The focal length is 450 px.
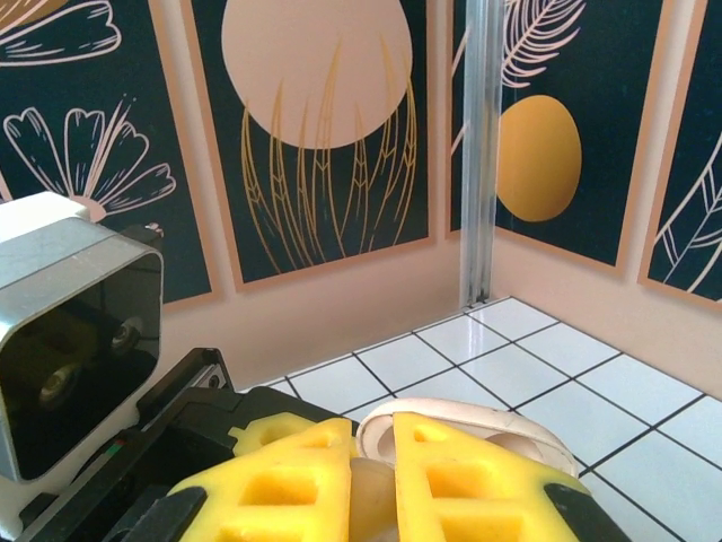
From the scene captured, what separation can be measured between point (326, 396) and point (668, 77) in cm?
51.9

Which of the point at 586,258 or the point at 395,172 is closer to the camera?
the point at 586,258

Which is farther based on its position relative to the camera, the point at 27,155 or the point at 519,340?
the point at 519,340

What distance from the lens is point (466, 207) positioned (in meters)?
0.739

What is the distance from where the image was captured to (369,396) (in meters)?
0.545

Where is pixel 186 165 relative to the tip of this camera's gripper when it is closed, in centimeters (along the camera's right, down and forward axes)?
(-20.9, -16.5, 43.4)

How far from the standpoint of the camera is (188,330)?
23.26 inches

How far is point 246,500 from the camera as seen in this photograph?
0.065 metres

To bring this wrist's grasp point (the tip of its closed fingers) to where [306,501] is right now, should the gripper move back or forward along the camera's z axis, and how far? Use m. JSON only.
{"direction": "back", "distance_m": 0.024}

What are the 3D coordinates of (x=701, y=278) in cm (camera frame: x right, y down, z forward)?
(37.3, 0.3, 48.3)

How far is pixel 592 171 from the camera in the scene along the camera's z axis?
0.566 m

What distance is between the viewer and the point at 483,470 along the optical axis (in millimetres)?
69

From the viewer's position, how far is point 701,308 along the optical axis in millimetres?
490

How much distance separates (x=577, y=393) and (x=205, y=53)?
1.904 feet

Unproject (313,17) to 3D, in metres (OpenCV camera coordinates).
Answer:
(-0.058, -0.315, 0.540)

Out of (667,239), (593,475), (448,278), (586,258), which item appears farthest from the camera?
(448,278)

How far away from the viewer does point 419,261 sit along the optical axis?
740mm

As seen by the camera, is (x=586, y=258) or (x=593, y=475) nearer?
(x=593, y=475)

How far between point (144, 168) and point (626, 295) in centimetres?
60.9

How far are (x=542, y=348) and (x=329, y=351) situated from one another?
31.5 cm

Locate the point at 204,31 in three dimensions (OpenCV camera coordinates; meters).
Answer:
(-0.173, -0.271, 0.490)

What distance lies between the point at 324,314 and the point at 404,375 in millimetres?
170

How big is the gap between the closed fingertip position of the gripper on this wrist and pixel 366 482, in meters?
0.008

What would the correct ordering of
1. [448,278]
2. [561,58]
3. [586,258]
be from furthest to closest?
[448,278] → [586,258] → [561,58]

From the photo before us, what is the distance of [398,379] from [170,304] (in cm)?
30.9

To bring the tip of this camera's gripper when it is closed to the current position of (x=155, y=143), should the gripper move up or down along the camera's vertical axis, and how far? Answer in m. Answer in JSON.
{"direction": "up", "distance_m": 0.184}

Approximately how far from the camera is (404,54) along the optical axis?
2.001 feet
